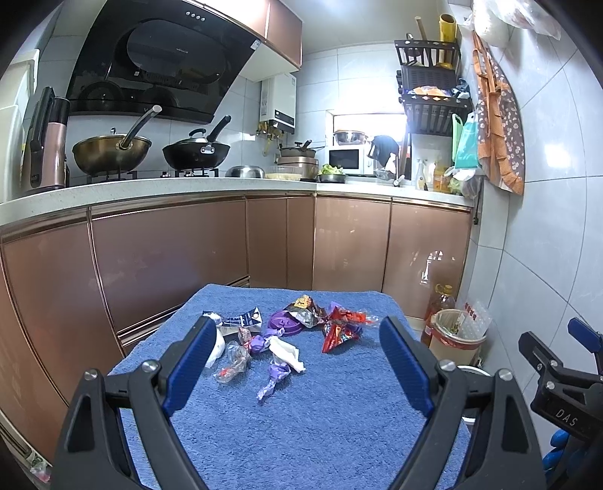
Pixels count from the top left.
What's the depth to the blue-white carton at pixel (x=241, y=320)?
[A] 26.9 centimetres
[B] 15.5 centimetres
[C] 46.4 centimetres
[C] 46.4 centimetres
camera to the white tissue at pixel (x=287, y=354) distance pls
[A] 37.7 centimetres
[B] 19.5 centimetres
[A] 37.7 centimetres
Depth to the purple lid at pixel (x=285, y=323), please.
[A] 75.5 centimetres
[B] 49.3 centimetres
[B] 49.3 centimetres
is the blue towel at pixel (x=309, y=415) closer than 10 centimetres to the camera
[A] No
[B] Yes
[A] No
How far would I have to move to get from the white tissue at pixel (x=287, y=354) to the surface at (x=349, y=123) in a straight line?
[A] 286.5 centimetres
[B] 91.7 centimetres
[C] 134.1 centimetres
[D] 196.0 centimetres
[D] 196.0 centimetres
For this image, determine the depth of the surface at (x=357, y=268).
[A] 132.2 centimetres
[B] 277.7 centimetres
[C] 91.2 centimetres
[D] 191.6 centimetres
[A] 132.2 centimetres
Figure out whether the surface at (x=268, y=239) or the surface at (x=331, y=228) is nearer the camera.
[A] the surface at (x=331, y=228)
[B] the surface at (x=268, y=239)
[B] the surface at (x=268, y=239)
